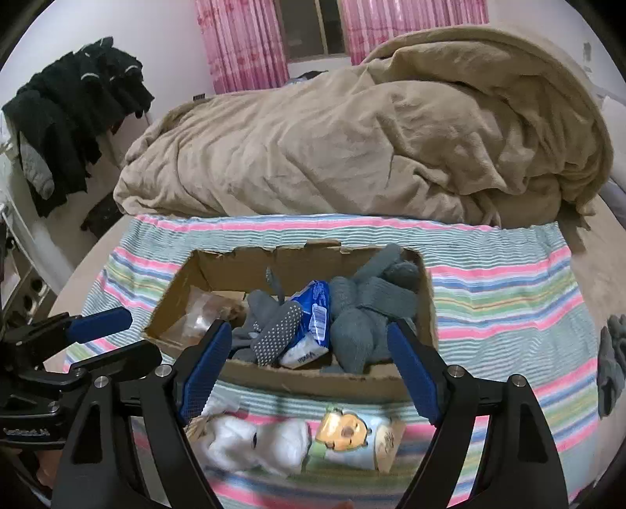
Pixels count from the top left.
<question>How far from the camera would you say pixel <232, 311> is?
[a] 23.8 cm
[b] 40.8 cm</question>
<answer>[a]</answer>
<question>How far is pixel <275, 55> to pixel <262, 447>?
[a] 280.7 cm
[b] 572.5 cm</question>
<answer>[a]</answer>
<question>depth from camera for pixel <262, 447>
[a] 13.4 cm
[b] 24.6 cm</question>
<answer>[a]</answer>
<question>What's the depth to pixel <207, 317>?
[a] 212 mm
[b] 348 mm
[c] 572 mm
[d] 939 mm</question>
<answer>[a]</answer>
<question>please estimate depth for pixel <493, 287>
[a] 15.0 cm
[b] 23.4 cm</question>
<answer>[b]</answer>
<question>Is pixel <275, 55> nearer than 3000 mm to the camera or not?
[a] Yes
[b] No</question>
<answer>[a]</answer>
